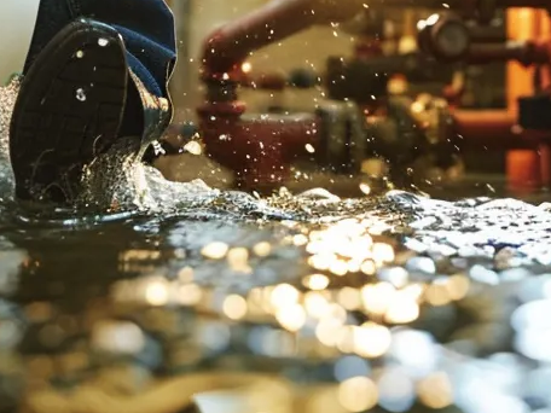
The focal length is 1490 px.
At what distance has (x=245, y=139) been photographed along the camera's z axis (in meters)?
2.56

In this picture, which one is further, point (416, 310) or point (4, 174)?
point (4, 174)

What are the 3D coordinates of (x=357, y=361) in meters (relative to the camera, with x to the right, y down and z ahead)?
(0.03, 0.06, 0.56)

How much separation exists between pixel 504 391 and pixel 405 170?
86.0 inches

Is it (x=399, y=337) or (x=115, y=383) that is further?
(x=399, y=337)

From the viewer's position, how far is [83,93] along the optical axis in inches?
47.4

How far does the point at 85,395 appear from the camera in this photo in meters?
0.50

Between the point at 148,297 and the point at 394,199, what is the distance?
0.77 metres

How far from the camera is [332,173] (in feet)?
8.43

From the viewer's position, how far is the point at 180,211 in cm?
127

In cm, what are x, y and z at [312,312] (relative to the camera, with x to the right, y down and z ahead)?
(2, 5, 69)

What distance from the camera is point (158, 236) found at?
3.41ft

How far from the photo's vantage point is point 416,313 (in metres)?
0.68

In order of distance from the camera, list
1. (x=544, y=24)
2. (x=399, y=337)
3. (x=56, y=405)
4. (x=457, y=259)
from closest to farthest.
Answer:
(x=56, y=405)
(x=399, y=337)
(x=457, y=259)
(x=544, y=24)

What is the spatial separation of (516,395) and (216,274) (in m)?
0.34

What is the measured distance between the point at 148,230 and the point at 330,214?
9.4 inches

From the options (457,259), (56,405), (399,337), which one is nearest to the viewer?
(56,405)

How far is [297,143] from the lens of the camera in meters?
2.58

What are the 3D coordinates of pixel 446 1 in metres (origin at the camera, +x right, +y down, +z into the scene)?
(0.27, -0.32, 2.32)

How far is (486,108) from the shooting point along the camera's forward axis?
3.69 metres

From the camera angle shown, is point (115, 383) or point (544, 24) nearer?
point (115, 383)

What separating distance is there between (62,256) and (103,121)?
341 mm

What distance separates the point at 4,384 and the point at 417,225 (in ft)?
2.17
